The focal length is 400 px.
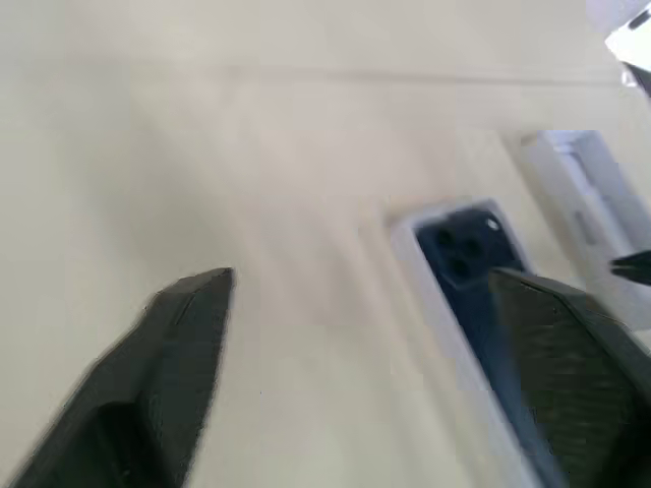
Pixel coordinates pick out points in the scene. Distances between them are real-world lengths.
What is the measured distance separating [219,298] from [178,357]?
0.082 ft

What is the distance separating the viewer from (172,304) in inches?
2.87

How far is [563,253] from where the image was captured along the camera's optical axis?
0.309 meters

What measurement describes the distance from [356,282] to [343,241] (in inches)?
0.98

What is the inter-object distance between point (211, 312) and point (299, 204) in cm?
14.8

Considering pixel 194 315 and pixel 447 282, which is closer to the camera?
pixel 194 315

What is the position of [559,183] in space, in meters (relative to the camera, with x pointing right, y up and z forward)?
(0.192, 0.051, 0.325)

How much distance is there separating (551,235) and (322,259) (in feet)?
0.669

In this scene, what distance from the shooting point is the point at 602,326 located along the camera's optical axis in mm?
67

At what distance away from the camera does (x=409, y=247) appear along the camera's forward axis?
0.750 feet

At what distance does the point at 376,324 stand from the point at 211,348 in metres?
0.144

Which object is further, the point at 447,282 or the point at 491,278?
the point at 447,282

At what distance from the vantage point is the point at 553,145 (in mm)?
332

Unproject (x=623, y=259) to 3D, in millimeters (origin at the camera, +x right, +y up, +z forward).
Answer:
(165, -8, 218)

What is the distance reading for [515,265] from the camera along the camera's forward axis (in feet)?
0.811

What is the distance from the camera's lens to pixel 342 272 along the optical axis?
0.221 meters

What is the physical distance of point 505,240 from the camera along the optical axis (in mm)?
254

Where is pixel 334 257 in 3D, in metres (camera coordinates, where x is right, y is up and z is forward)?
(0.005, -0.007, 0.223)

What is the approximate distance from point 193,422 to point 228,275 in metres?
0.036

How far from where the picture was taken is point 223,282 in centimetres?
9.5
